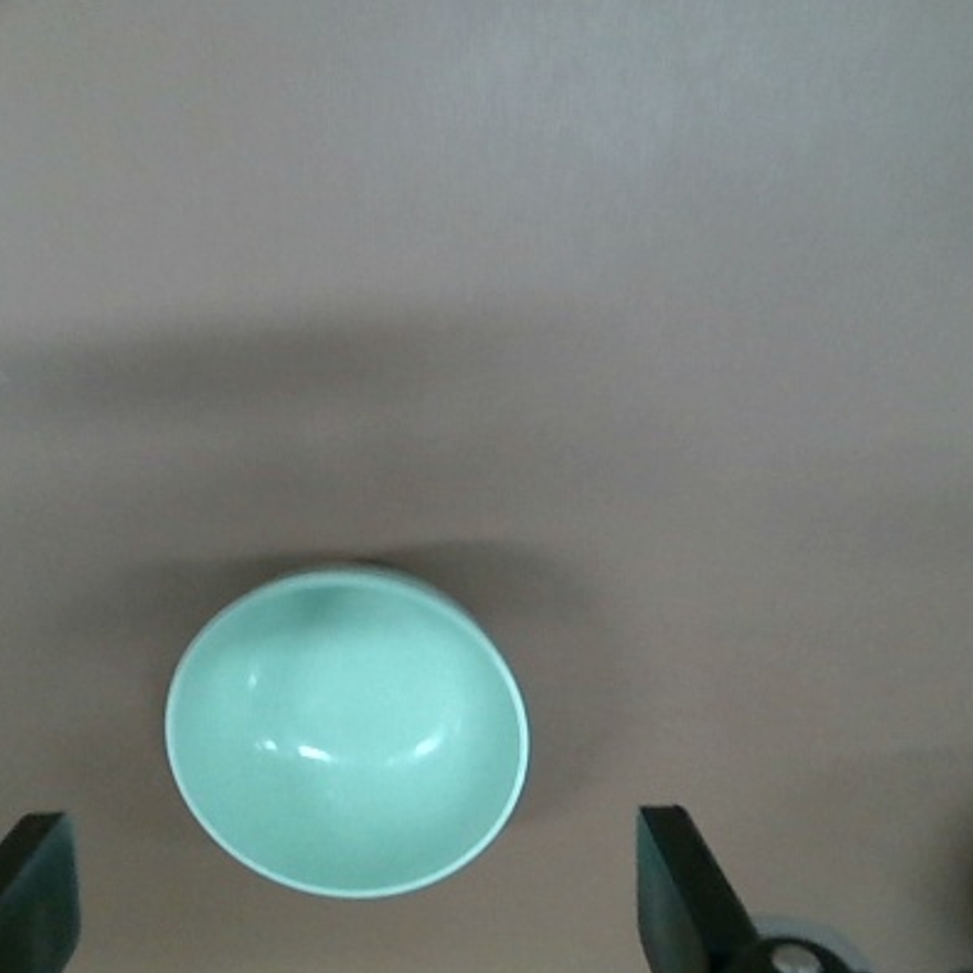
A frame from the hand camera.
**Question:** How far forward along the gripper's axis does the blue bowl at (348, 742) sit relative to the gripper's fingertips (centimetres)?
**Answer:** 23.1 centimetres

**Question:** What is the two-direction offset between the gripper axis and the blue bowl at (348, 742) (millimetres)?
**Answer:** 18 millimetres left, then 81 millimetres down

